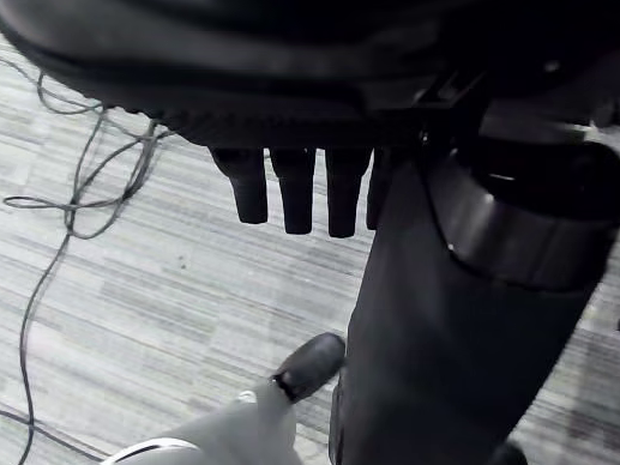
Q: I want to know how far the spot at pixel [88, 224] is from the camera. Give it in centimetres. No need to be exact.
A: Approximately 77 centimetres.
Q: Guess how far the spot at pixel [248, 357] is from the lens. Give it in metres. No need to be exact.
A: Close to 0.64 metres.
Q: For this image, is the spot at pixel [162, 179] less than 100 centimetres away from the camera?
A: Yes
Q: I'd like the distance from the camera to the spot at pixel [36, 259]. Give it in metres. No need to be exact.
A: The spot at pixel [36, 259] sits about 0.78 metres away.
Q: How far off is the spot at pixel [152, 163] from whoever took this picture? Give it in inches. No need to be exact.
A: The spot at pixel [152, 163] sits about 31 inches away.
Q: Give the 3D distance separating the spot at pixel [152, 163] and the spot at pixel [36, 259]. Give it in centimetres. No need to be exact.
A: Around 29 centimetres.
